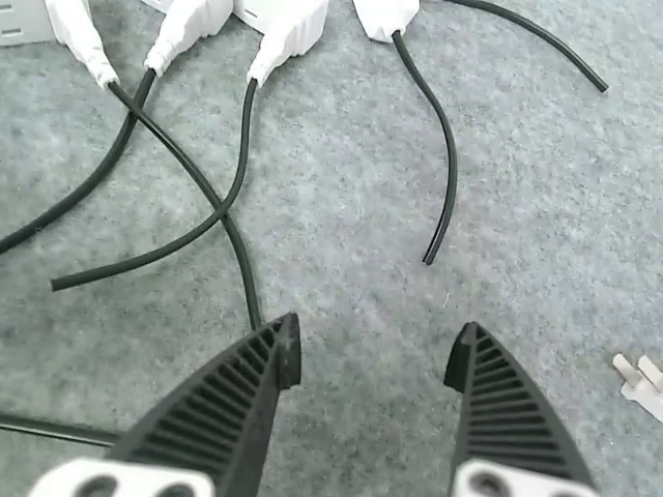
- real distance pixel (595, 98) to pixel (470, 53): 3.2 inches
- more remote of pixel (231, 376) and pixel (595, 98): pixel (595, 98)
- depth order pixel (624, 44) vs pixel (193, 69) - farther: pixel (624, 44)
